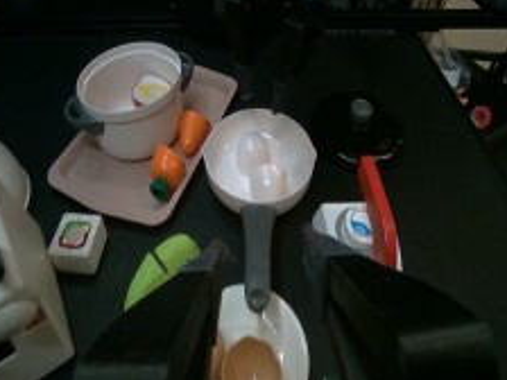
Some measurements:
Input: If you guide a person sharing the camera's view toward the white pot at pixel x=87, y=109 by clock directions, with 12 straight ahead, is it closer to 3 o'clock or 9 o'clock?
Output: 9 o'clock
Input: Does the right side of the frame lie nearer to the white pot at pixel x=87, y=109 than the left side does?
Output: no
